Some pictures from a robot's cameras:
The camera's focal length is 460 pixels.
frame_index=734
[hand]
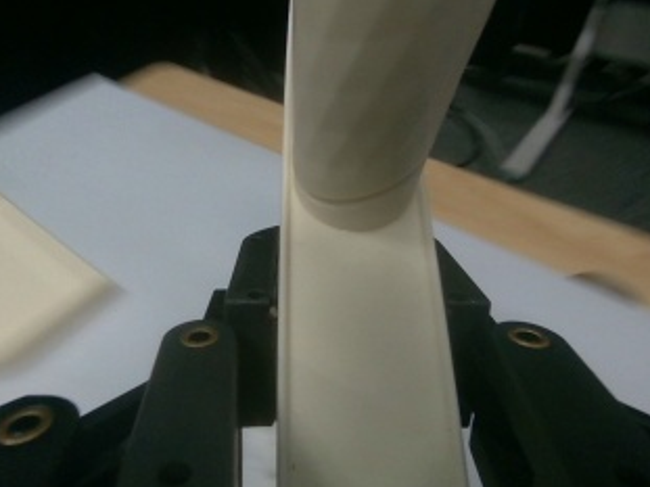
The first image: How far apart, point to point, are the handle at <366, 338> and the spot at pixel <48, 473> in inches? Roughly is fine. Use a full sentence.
The Euclidean distance from the handle at <366, 338> to the spot at pixel <48, 473> measures 2 inches.
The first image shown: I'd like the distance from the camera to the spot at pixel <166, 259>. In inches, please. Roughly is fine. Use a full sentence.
The spot at pixel <166, 259> lies at roughly 13 inches from the camera.
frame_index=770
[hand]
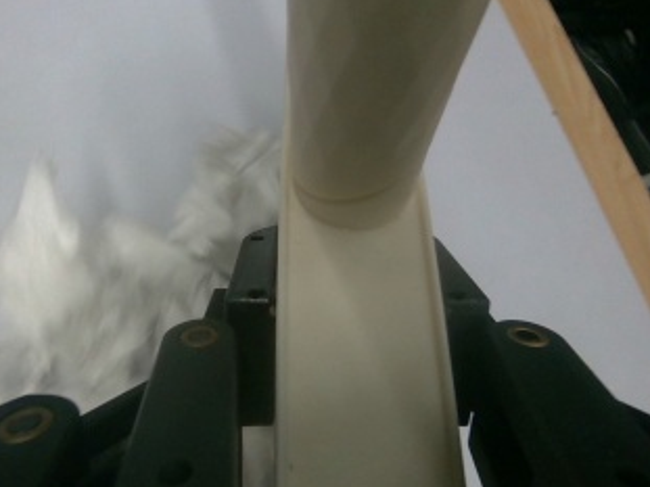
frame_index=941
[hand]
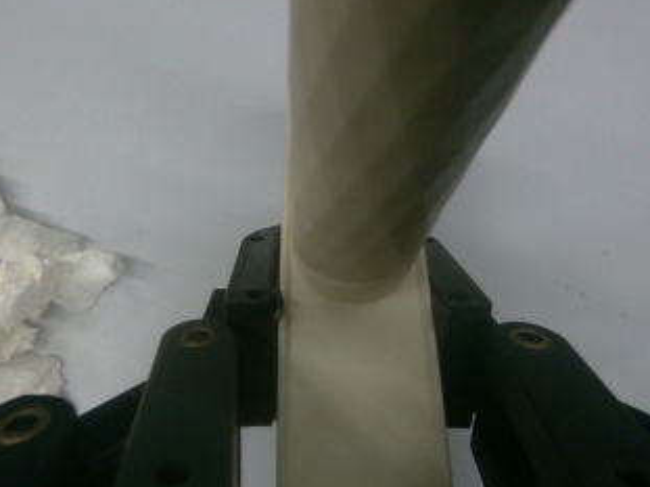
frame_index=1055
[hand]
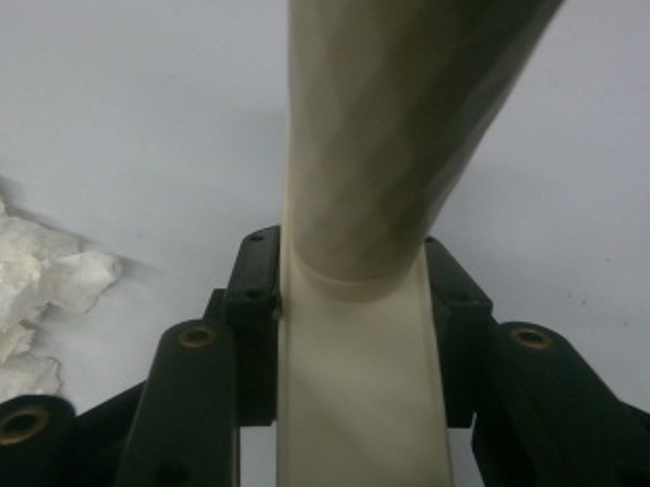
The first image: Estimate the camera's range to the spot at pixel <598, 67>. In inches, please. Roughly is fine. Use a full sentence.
Looking through the camera, the spot at pixel <598, 67> is about 69 inches away.
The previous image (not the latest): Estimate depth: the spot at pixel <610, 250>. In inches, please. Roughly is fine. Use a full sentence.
Along the camera's viewing axis, the spot at pixel <610, 250> is 7 inches out.
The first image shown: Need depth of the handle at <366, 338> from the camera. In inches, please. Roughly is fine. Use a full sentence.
From where the picture was taken, the handle at <366, 338> is about 3 inches away.
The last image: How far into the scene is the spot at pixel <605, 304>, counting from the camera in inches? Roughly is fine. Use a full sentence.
From the lens, the spot at pixel <605, 304> is about 7 inches away.
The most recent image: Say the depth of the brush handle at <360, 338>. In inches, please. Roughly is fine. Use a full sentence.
The depth of the brush handle at <360, 338> is 3 inches.
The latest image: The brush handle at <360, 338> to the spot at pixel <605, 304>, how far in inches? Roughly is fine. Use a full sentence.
Measured in 3D, the distance from the brush handle at <360, 338> to the spot at pixel <605, 304> is 5 inches.
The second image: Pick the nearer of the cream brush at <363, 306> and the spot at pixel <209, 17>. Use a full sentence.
Of the cream brush at <363, 306> and the spot at pixel <209, 17>, the lower depth value goes to the cream brush at <363, 306>.
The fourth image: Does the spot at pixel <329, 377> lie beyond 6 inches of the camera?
no
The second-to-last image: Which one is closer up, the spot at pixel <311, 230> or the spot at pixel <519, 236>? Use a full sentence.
Weighing the spot at pixel <311, 230> against the spot at pixel <519, 236> for camera distance, the nearer is the spot at pixel <311, 230>.
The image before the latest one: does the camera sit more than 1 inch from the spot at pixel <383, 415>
yes
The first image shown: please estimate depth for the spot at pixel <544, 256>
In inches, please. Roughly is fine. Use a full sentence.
The estimated depth of the spot at pixel <544, 256> from the camera is 14 inches.
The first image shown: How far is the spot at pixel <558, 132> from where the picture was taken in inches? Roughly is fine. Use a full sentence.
The distance from the camera to the spot at pixel <558, 132> is 62 inches.
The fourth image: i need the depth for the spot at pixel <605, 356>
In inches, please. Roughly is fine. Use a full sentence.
The camera's distance to the spot at pixel <605, 356> comes out to 6 inches.
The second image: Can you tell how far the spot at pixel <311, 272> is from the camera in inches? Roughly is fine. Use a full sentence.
Relative to the camera, the spot at pixel <311, 272> sits at a depth of 3 inches.
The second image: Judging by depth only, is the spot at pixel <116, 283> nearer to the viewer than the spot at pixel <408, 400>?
no
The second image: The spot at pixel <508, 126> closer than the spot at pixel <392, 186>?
no
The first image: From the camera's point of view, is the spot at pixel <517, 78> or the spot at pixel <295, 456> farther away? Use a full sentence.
Given the spot at pixel <295, 456> and the spot at pixel <517, 78>, the farther one from the lens is the spot at pixel <517, 78>.
